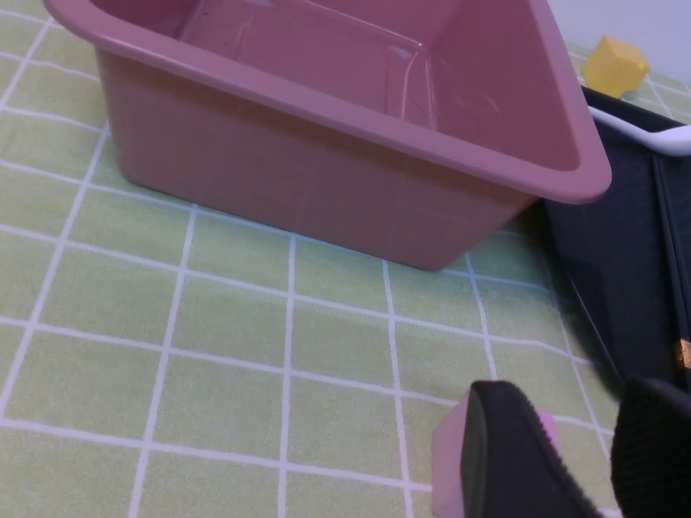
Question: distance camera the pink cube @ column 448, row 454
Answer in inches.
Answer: 9.5 in

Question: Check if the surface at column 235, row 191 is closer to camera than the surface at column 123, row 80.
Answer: nope

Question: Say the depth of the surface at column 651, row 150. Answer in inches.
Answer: 20.0 in

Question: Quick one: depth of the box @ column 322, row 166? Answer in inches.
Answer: 10.4 in

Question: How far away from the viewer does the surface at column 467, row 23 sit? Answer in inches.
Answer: 17.9 in

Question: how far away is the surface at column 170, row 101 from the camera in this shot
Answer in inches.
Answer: 9.6 in

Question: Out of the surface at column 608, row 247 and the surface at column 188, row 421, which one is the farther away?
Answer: the surface at column 608, row 247

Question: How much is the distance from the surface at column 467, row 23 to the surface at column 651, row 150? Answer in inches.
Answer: 7.0 in

